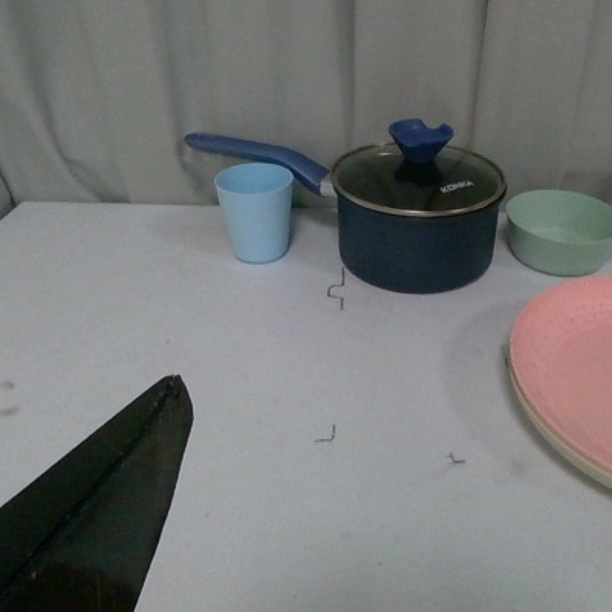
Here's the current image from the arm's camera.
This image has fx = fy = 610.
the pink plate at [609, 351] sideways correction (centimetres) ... 18.9 to the right
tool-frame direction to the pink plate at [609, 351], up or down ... down
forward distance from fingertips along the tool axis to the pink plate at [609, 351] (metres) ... 0.317
